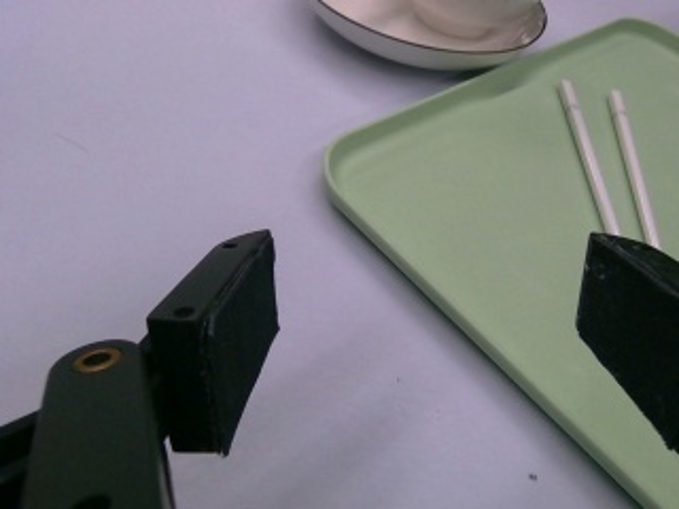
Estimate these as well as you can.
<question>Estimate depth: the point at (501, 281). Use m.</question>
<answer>about 0.204 meters</answer>
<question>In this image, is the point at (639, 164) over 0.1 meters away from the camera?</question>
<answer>yes</answer>
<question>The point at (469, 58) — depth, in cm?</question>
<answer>about 27.4 centimeters</answer>
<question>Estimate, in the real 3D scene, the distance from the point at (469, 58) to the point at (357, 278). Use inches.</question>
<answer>about 6.5 inches</answer>
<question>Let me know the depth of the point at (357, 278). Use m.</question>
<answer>about 0.201 meters</answer>
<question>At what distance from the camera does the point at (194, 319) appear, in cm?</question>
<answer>about 7.0 centimeters</answer>
